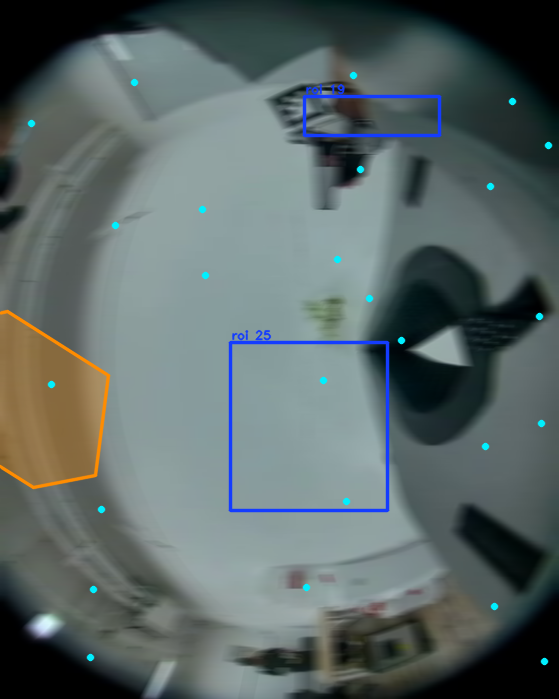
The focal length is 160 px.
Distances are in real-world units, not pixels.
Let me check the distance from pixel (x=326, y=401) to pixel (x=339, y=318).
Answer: 32.2 centimetres
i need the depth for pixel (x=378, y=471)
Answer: 59.1 centimetres
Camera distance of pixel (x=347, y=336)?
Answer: 61.9 centimetres
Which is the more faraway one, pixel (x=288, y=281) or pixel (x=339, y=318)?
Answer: Pixel (x=288, y=281)
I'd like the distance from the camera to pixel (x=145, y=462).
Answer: 68.6 centimetres
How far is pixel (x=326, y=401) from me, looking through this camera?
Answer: 61.9 centimetres
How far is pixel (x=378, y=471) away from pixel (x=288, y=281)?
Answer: 94.3 centimetres
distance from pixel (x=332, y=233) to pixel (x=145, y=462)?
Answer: 156.4 centimetres
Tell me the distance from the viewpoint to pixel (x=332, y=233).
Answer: 63.5 centimetres
